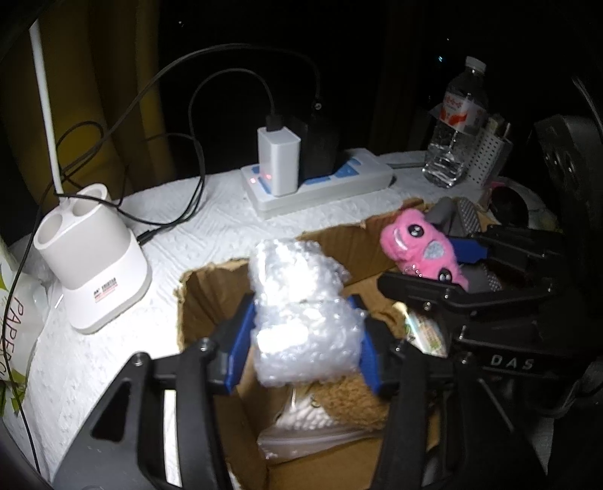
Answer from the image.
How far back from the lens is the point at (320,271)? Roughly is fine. Depth: 11 cm.
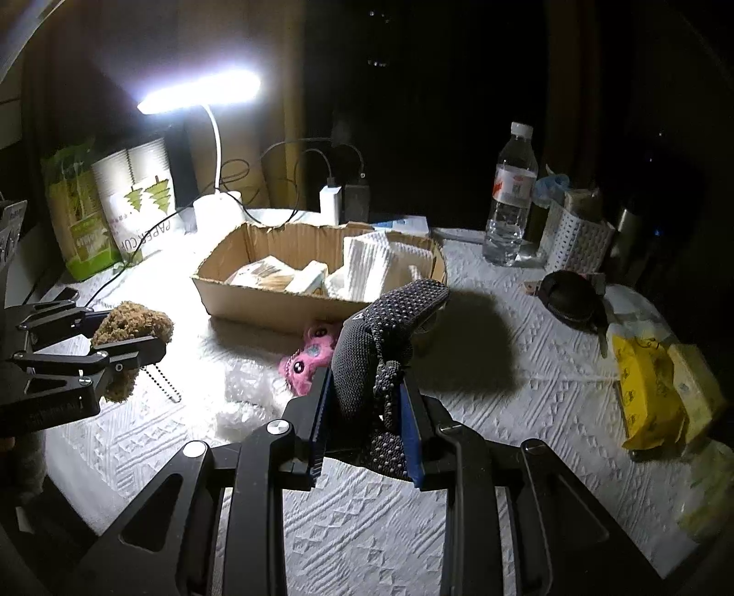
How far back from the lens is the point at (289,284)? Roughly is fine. Depth: 29 cm.
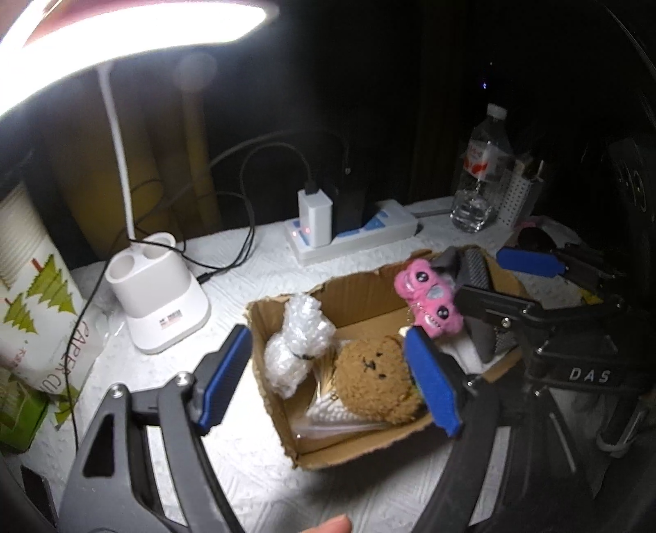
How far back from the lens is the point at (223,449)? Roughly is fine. Depth: 15 cm.
